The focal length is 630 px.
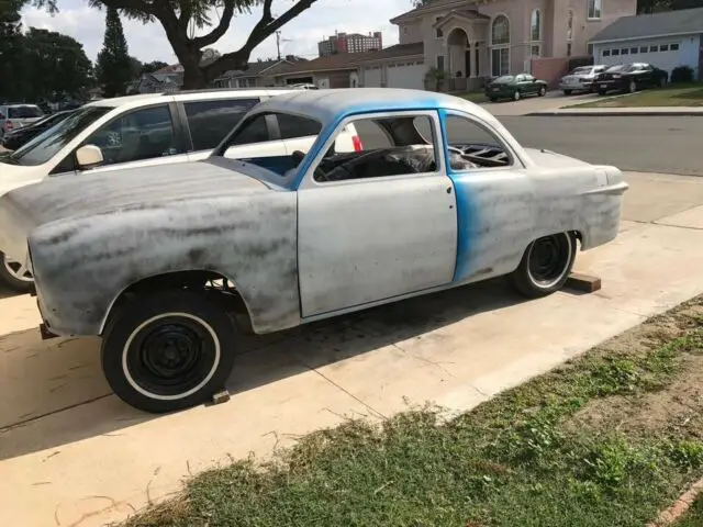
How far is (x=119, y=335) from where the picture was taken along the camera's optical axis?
11.4 feet

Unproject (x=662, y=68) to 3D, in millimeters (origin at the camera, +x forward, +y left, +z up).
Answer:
(41344, -20344, 12737)

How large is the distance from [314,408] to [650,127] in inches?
718

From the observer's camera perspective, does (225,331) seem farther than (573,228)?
No

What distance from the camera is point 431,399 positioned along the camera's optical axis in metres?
3.79

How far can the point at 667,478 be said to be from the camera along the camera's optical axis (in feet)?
9.68

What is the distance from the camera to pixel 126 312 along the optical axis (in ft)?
11.4

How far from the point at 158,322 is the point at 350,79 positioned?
58.5 metres

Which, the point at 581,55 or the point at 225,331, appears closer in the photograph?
the point at 225,331

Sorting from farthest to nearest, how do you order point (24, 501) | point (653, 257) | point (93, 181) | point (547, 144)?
point (547, 144)
point (653, 257)
point (93, 181)
point (24, 501)

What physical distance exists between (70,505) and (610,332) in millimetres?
3646

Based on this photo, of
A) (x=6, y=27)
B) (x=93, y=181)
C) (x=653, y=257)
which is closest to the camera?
(x=93, y=181)

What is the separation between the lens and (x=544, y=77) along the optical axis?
4447cm

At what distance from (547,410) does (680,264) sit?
11.0 feet

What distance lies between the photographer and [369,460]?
3.15 m

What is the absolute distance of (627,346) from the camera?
433 centimetres

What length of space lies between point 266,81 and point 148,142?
2577 inches

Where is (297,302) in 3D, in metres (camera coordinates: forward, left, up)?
(3.93, 0.34, -0.24)

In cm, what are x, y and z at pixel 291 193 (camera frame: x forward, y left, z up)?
(385, 36, 42)

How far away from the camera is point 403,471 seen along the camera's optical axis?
305 centimetres

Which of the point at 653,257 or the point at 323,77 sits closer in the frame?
the point at 653,257

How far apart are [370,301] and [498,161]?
1727 millimetres

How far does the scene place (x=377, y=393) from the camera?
388 centimetres
